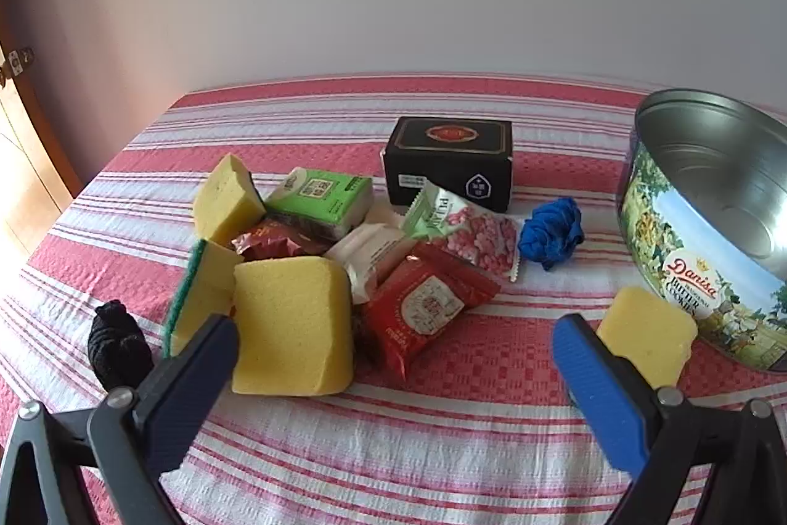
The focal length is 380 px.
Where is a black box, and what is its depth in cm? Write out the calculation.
Location: (451, 160)
Opposite edges: (382, 161), (512, 166)
Apparent size = sqrt((512 - 382)^2 + (166 - 161)^2) = 130 px
Physical size: about 8.4 cm
Distance = focal length * physical size / apparent size = 380 * 8.4 / 130 = 24.6 cm
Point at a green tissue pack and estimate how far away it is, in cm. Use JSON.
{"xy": [325, 194], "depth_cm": 24.7}
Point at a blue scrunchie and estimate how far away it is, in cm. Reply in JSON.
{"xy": [553, 232], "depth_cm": 20.7}
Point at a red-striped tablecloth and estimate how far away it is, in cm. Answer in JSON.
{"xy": [405, 466], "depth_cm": 14.2}
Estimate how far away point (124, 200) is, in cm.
32.8
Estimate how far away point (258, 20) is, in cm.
44.1
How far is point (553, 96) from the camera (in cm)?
39.9
